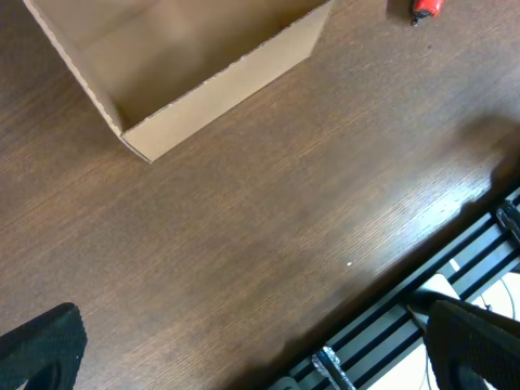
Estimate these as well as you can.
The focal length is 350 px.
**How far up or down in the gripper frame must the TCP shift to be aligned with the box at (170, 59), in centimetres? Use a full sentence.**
In tool coordinates, the vertical delta from the gripper's pointing axis to the box is 4 cm up.

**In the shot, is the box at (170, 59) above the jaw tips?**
Yes.

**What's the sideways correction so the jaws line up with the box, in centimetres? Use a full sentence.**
Centering the tool tip on the box calls for a sideways translation of 9 cm to the left.

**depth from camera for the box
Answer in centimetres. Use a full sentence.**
The z-distance from the camera to the box is 35 cm.

